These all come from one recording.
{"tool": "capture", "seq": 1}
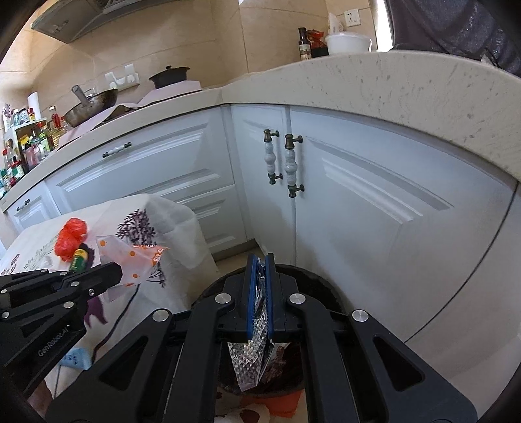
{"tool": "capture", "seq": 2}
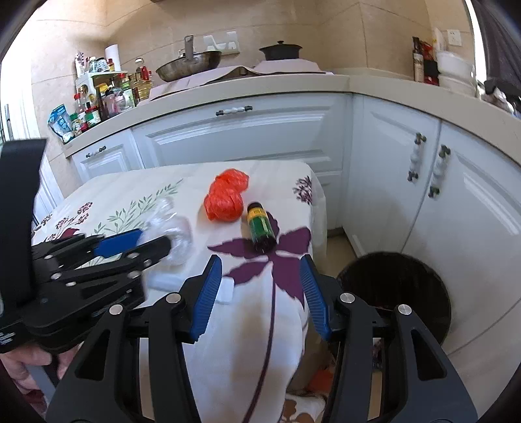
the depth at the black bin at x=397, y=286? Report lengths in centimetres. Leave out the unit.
37.6
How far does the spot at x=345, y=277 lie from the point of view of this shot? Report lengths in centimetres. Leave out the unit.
35.3
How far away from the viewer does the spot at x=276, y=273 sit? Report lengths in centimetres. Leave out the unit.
17.4
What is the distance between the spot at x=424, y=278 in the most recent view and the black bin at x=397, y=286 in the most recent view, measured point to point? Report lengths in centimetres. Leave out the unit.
7.4
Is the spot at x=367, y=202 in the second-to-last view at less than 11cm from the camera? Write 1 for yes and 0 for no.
0
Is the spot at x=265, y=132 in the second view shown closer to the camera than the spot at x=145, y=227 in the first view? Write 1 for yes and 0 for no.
0
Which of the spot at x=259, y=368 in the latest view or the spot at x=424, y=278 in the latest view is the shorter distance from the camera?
spot at x=259, y=368 in the latest view
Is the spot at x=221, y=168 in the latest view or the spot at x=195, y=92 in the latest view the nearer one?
spot at x=221, y=168 in the latest view
